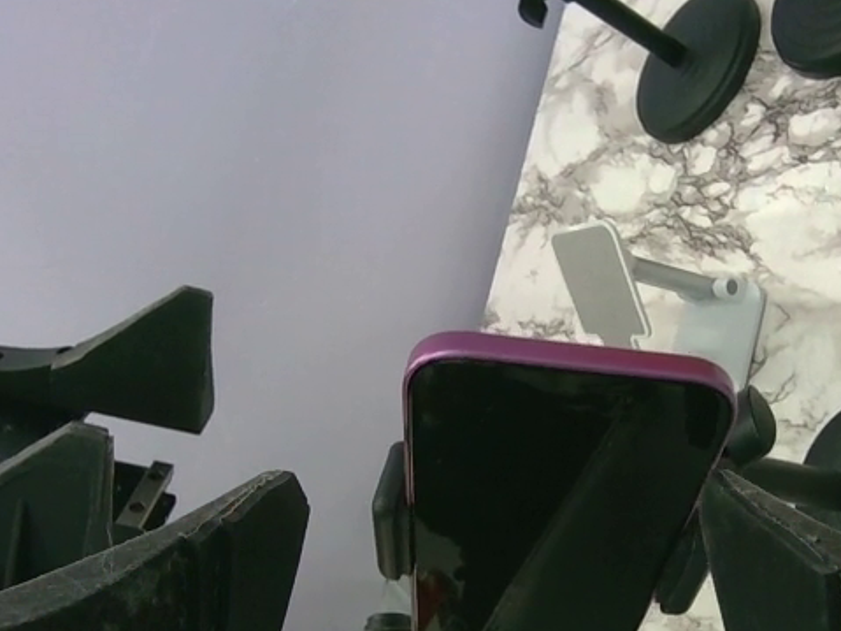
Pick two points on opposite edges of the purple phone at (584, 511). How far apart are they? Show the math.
Real size ~ 7.0 cm
Endpoints: (407, 492), (685, 523)
Size in pixels = sqrt((685 - 407)**2 + (523 - 492)**2) = 280 px
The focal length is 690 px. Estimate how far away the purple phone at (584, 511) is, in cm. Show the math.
Depth = focal length * real size / size in pixels = 690 * 7.0 / 280 = 17.2 cm
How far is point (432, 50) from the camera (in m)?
0.729
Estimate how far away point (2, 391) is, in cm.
29.3
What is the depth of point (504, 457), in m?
0.159
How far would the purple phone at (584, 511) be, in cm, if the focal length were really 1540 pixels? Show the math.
Depth = focal length * real size / size in pixels = 1540 * 7.0 / 280 = 38.5 cm
